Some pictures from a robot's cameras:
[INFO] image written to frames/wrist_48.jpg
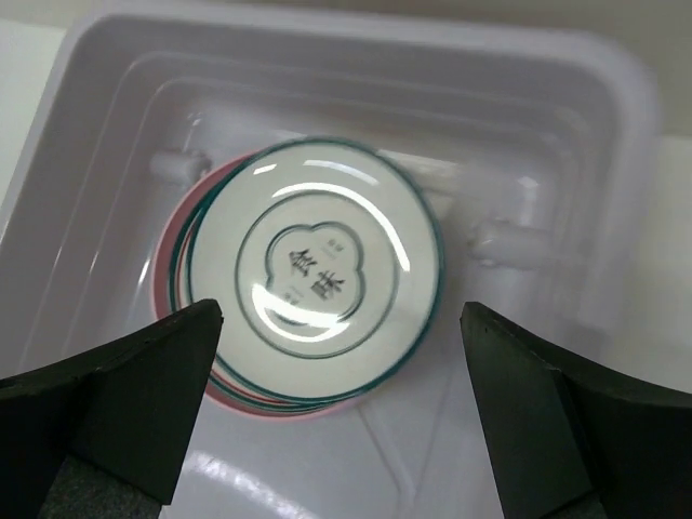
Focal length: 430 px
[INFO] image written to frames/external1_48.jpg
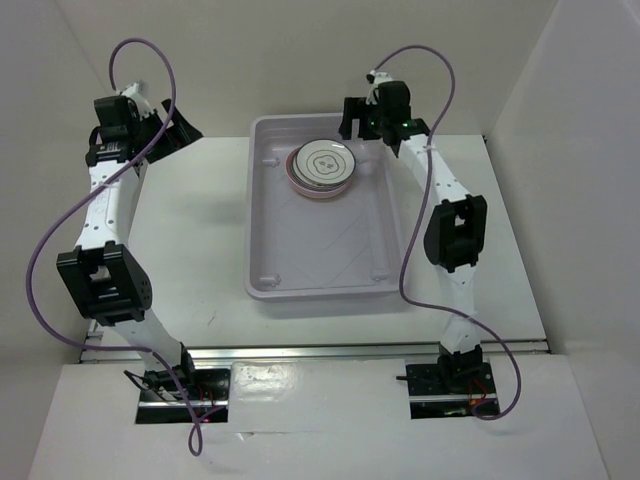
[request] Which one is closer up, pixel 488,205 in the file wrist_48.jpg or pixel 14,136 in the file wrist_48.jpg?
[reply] pixel 488,205 in the file wrist_48.jpg
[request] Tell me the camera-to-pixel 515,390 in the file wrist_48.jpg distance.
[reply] about 100 mm
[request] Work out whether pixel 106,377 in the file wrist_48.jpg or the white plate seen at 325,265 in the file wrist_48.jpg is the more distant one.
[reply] the white plate seen at 325,265 in the file wrist_48.jpg
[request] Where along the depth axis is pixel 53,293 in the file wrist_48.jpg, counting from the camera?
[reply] about 342 mm
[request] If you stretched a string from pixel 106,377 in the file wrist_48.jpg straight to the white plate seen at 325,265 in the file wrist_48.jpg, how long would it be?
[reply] about 226 mm
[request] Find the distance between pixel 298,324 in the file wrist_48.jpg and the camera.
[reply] about 299 mm
